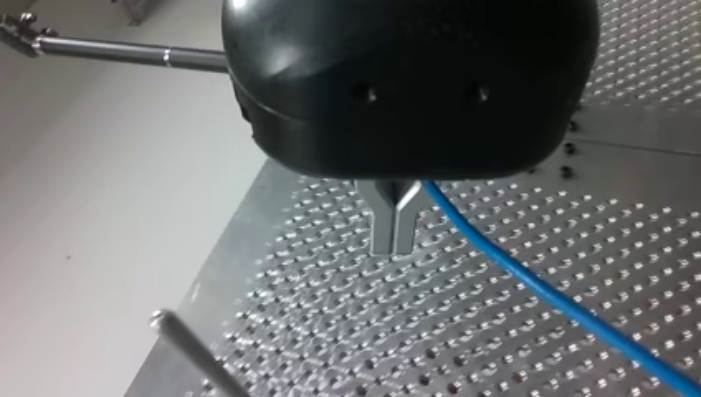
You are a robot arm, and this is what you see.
Input: Estimate the distance that separates the spot at pixel x=202, y=295 and the spot at pixel x=237, y=333. Measure in mm. Answer in JSON.
Output: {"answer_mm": 52}
Input: Is the spot at pixel x=435, y=217 nearer than 900 mm to the camera or not? Answer in JSON.
Output: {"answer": true}
Input: How much distance separates the camera from the spot at pixel x=202, y=295 (mm)? Answer in JSON.
Output: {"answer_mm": 423}
Input: Checking: how far is the spot at pixel x=468, y=328 from my camera right now (mm)? Answer in JSON.
Output: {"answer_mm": 369}
Input: I wonder if the spot at pixel x=286, y=325 is further away from the camera than the spot at pixel x=677, y=103. Answer in JSON.
Output: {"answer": false}
Input: From where this photo was taken, how far away is the spot at pixel x=308, y=310 (mm)? Answer in JSON.
Output: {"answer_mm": 398}
Input: depth of the spot at pixel x=237, y=333
Measure in mm. Answer in JSON.
Output: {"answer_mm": 395}
Input: need distance the spot at pixel x=677, y=103 to the spot at pixel x=286, y=325
Measure in mm. Answer in JSON.
Output: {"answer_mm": 415}
